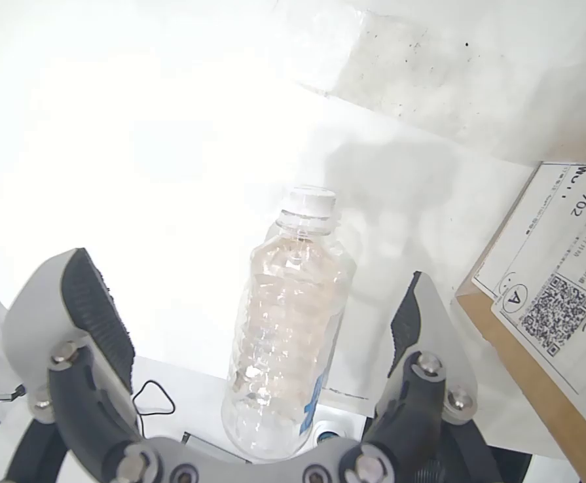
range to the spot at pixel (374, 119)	19.1 centimetres
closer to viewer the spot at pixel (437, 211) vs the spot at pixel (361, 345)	the spot at pixel (437, 211)
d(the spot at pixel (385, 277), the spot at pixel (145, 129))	19.3 centimetres
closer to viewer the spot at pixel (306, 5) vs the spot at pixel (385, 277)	the spot at pixel (306, 5)
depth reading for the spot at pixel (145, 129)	20.8 centimetres
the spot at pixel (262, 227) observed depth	21.9 centimetres
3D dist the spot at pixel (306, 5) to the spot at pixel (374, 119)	7.3 centimetres
